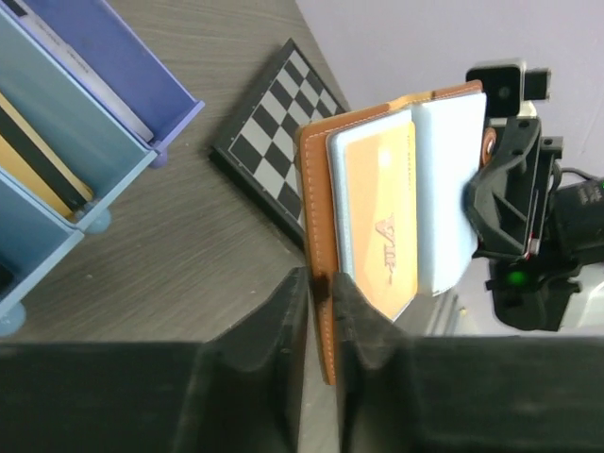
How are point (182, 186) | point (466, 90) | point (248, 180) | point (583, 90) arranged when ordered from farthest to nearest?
point (583, 90), point (248, 180), point (182, 186), point (466, 90)

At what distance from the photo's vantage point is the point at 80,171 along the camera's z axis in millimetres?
281

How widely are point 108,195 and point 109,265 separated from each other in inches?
3.44

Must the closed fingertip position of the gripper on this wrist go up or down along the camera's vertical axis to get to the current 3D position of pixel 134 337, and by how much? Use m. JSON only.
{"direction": "down", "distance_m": 0.058}

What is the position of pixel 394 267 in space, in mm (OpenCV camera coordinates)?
(43, 19, 186)

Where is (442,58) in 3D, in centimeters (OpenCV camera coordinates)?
(24.1, -28.8, 68.5)

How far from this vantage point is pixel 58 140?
269 mm

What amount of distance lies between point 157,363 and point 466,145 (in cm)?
21.2

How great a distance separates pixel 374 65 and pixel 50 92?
1.987ft

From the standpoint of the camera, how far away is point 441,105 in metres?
0.18

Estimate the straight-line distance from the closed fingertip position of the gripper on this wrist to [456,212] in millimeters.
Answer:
105

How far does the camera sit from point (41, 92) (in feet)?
0.81

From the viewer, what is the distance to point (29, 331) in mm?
241

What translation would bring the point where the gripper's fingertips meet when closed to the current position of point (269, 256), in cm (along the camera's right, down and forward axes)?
(-3.9, 1.2, 27.7)

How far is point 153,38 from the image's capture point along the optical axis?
415mm

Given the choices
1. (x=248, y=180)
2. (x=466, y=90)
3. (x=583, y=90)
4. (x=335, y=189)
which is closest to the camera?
(x=335, y=189)

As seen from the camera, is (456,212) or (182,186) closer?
(456,212)

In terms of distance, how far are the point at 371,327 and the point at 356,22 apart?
0.75 metres

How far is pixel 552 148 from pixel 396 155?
18.2 cm

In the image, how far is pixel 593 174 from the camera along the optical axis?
0.64 m

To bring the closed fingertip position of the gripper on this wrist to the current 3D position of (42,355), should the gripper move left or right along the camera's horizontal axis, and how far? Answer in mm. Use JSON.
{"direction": "left", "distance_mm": 27}

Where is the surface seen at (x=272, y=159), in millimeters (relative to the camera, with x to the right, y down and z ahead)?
(-32, -74, 458)

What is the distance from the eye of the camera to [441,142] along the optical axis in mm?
189

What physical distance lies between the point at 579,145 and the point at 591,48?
147 mm

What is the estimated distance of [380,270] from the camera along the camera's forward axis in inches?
6.87

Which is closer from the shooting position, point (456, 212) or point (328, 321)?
point (328, 321)

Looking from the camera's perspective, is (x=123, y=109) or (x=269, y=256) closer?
(x=123, y=109)
